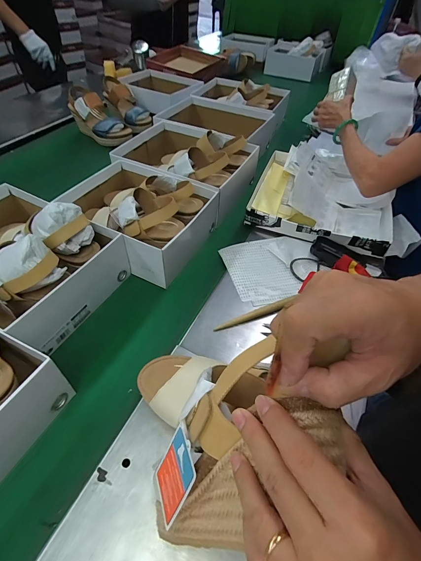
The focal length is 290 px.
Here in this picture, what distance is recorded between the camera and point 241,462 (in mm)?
197

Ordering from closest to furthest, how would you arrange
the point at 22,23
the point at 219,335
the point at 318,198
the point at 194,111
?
1. the point at 219,335
2. the point at 318,198
3. the point at 194,111
4. the point at 22,23

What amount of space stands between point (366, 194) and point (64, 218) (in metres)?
0.631

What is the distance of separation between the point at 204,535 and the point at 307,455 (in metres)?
0.131

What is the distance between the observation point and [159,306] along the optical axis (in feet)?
1.789

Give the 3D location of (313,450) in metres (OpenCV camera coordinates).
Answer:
(0.054, 0.089, 0.153)

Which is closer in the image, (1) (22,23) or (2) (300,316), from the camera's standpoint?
(2) (300,316)

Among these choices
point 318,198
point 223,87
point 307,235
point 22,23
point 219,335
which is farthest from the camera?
point 22,23

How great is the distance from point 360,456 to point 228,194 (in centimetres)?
68.4

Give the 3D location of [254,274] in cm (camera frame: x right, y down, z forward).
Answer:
(8.8, -1.2, 58.7)

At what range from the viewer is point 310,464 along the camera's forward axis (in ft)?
0.490

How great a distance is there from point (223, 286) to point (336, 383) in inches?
16.62

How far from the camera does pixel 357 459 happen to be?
0.607 feet

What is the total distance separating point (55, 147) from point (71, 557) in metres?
1.102

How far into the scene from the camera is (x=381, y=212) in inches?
27.69

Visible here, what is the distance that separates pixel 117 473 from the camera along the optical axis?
1.182ft

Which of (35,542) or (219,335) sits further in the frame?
(219,335)

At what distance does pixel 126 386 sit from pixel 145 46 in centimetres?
162.5

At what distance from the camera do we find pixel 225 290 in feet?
1.866

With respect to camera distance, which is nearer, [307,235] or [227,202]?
[307,235]

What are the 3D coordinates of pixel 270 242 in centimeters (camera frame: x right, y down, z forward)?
(13.5, -8.4, 65.3)

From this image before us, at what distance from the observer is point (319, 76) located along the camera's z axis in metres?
1.648

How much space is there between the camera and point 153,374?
394mm
